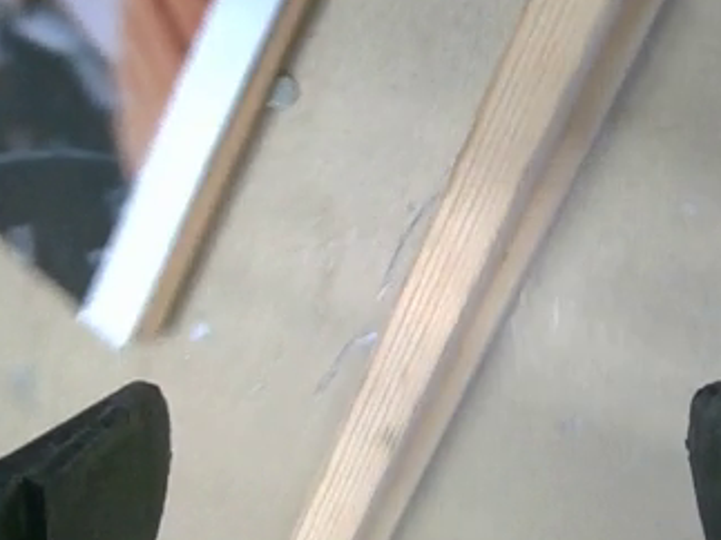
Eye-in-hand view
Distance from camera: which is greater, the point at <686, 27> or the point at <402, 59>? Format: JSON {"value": "point at <402, 59>"}
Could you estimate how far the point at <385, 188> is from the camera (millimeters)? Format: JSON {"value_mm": 226}
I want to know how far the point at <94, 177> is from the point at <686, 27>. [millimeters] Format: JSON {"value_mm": 158}
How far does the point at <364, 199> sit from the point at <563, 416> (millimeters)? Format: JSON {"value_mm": 68}
